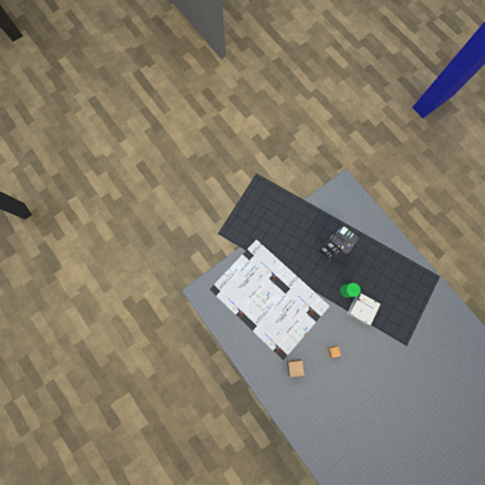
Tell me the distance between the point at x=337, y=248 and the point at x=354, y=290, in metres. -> 0.14
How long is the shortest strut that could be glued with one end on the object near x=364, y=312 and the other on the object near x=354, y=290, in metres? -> 0.01
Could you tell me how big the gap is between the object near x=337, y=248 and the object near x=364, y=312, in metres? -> 0.12
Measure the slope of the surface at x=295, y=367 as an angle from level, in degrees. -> 0
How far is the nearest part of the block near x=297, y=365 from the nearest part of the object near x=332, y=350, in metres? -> 0.09
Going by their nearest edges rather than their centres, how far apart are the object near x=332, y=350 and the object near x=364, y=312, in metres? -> 0.10
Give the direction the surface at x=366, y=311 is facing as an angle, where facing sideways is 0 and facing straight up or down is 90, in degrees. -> 90
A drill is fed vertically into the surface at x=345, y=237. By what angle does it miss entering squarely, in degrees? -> 0
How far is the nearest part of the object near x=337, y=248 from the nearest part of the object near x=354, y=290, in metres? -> 0.08
